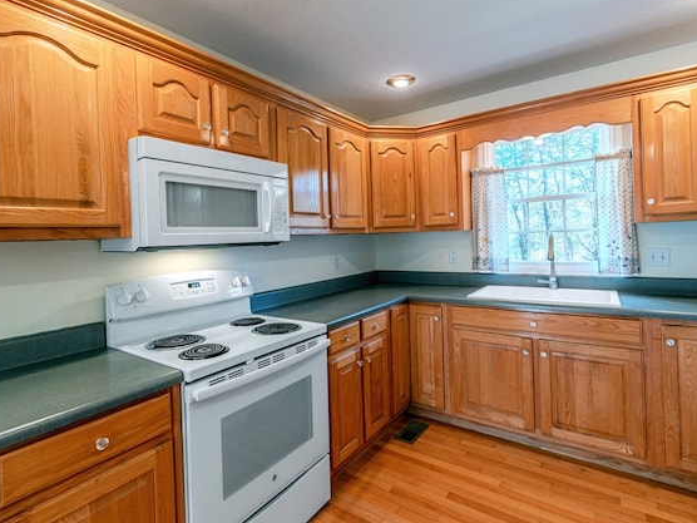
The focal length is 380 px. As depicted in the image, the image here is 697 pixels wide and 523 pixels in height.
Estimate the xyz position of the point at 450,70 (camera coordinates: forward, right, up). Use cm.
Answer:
(244, 66, 123)

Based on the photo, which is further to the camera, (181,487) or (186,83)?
(186,83)

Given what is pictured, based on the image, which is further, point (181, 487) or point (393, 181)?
point (393, 181)

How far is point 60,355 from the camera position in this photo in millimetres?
1490

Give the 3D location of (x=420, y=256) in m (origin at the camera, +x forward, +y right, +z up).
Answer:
(3.25, 0.61, 0.04)

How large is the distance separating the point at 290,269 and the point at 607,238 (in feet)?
6.82

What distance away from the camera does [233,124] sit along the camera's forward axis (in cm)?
181

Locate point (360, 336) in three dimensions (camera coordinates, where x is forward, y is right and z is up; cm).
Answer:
(221, 7, -44)

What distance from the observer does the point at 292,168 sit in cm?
215

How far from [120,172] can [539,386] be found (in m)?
2.39

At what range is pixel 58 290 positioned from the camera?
1.51 meters

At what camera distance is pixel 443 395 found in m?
2.59

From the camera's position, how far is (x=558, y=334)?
216cm

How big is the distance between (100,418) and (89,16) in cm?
134

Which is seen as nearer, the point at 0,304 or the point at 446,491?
the point at 0,304

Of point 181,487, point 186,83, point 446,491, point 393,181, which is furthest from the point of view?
point 393,181

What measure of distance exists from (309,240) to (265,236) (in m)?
0.86

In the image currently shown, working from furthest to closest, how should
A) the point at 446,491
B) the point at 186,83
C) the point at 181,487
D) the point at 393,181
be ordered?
1. the point at 393,181
2. the point at 446,491
3. the point at 186,83
4. the point at 181,487

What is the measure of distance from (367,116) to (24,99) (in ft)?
8.38

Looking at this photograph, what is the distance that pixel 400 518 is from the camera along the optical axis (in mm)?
1801

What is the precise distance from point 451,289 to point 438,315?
15.4 inches

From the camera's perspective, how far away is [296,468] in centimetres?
170

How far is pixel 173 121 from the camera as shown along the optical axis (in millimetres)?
1573
